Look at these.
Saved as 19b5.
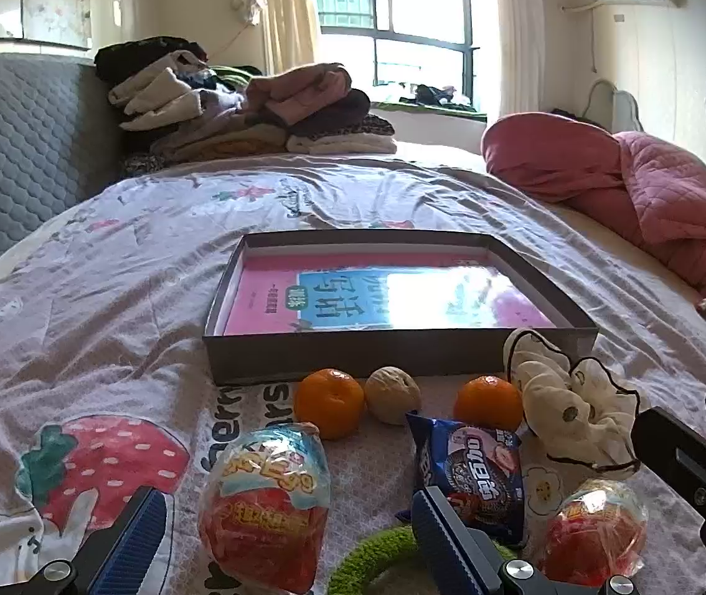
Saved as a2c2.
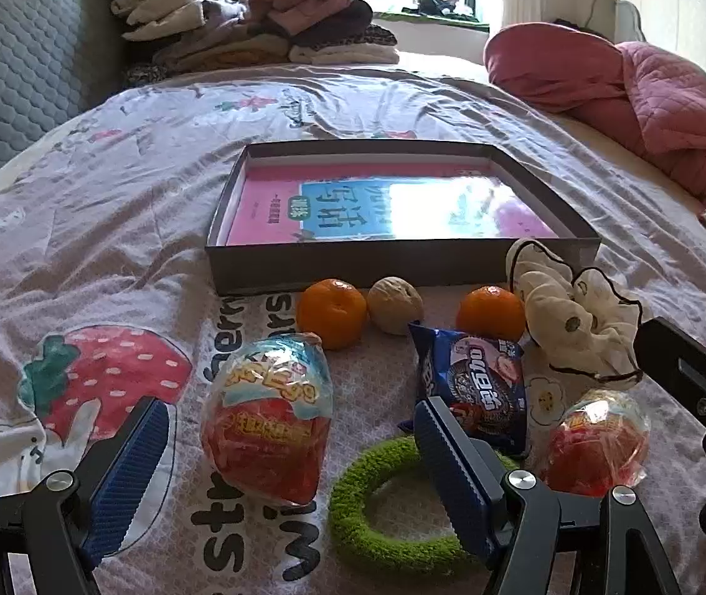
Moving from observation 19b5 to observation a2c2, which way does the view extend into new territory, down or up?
down

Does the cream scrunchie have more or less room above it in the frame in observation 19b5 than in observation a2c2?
more

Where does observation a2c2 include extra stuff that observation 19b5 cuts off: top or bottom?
bottom

